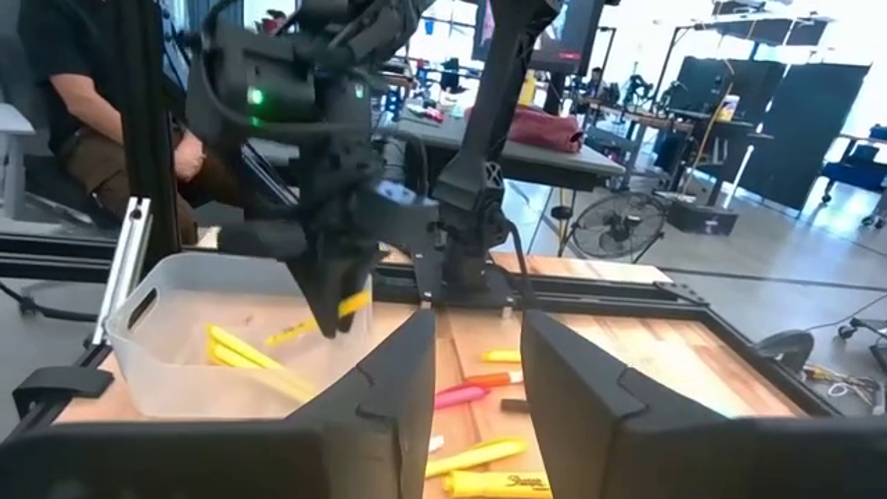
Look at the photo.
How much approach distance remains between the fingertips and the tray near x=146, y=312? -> Around 25.3 cm.
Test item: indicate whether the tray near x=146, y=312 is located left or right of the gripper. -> Left.
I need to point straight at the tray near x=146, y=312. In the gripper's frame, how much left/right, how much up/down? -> 27.0 cm left; 13.2 cm down.
